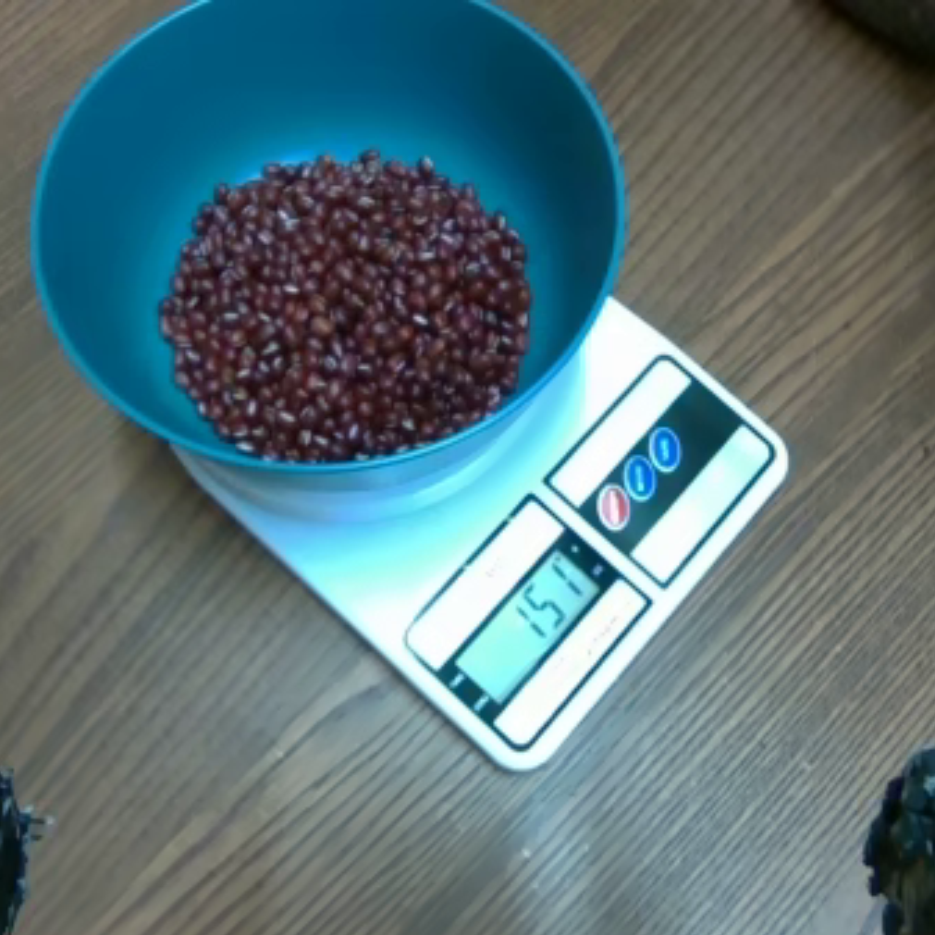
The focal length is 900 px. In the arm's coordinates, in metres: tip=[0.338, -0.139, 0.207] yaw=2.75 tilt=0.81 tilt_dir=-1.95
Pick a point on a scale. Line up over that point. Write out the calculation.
Scale: pixel (509, 567)
Where the gripper would land: (475, 826)
Offset right in the image ≈ 0.010 m
Offset up in the image ≈ 0.082 m
Image right, in the arm's axes = (cos(yaw), sin(yaw)) = (cos(2.75), sin(2.75)) = (-0.924, 0.382)
Image up, in the arm's axes = (-sin(yaw), cos(yaw)) = (-0.382, -0.924)
Move = offset right × image right + offset up × image up = 0.010 × (-0.924, 0.382) + 0.082 × (-0.382, -0.924) = (-0.041, -0.072) m
Goal = tip + move = (0.338, -0.139) + (-0.041, -0.072) = (0.297, -0.211) m
Length of the move = √((-0.041)² + (-0.072)²) = 0.083 m
Lined up before the move (within 0.02 m)? 0.083 ≥ 0.02, so no
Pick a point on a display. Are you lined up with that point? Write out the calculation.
Display: pixel (534, 620)
Where the gripper would land: (475, 826)
Offset right in the image ≈ 0.019 m
Offset up in the image ≈ 0.065 m
Image right, in the arm's axes = (cos(yaw), sin(yaw)) = (cos(2.75), sin(2.75)) = (-0.924, 0.382)
Image up, in the arm's axes = (-sin(yaw), cos(yaw)) = (-0.382, -0.924)
Move = offset right × image right + offset up × image up = 0.019 × (-0.924, 0.382) + 0.065 × (-0.382, -0.924) = (-0.042, -0.053) m
Goal = tip + move = (0.338, -0.139) + (-0.042, -0.053) = (0.296, -0.192) m
Length of the move = √((-0.042)² + (-0.053)²) = 0.068 m
Lined up (within 0.02 m)? 0.068 ≥ 0.02, so no
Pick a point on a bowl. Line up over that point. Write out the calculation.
Bowl: pixel (264, 81)
Where the gripper would land: (475, 826)
Offset right in the image ≈ -0.071 m
Offset up in the image ≈ 0.232 m
Image right, in the arm's axes = (cos(yaw), sin(yaw)) = (cos(2.75), sin(2.75)) = (-0.924, 0.382)
Image up, in the arm's axes = (-sin(yaw), cos(yaw)) = (-0.382, -0.924)
Move = offset right × image right + offset up × image up = -0.071 × (-0.924, 0.382) + 0.232 × (-0.382, -0.924) = (-0.023, -0.241) m
Goal = tip + move = (0.338, -0.139) + (-0.023, -0.241) = (0.315, -0.380) m
Length of the move = √((-0.023)² + (-0.241)²) = 0.242 m
Lined up before the move (within 0.02 m)? 0.242 ≥ 0.02, so no
